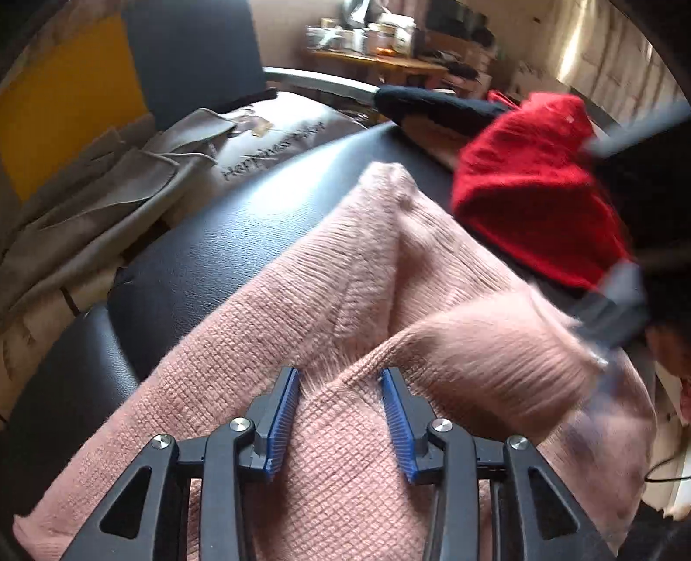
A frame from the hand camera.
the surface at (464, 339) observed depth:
11.5cm
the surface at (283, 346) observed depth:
12.7cm
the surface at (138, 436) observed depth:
9.0cm
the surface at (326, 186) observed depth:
26.0cm
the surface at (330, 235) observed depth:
16.1cm
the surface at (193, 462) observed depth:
5.7cm
